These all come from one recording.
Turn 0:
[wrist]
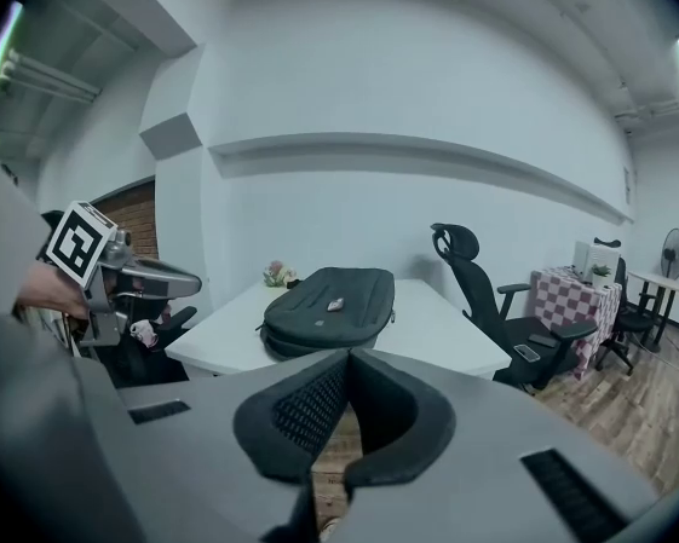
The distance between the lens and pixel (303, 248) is 102.1 cm.
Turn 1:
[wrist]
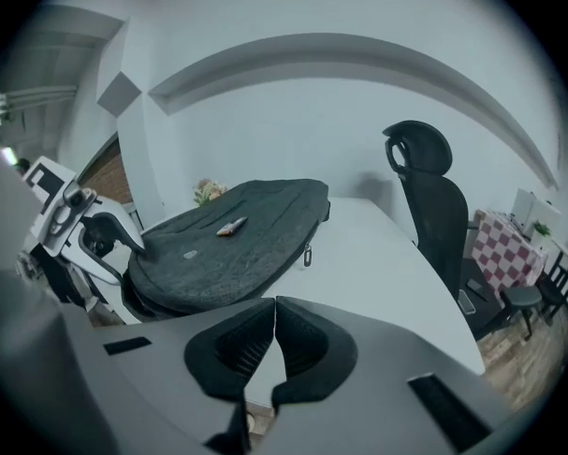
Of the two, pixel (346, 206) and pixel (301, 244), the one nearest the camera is pixel (301, 244).
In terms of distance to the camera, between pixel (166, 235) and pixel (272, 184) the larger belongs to pixel (272, 184).
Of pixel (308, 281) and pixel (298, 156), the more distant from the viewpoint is pixel (298, 156).
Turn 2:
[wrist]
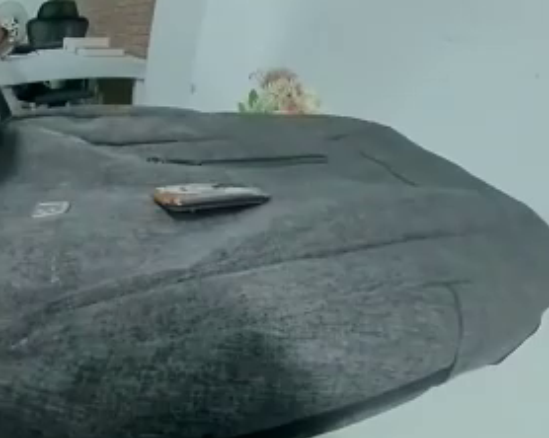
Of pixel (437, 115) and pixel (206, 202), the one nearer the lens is pixel (206, 202).
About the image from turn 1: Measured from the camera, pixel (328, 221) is 37.3 cm away.
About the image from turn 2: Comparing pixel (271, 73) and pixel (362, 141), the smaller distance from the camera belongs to pixel (362, 141).
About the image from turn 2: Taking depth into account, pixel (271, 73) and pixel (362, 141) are 27.7 cm apart.
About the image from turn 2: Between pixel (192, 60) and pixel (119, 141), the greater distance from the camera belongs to pixel (192, 60).
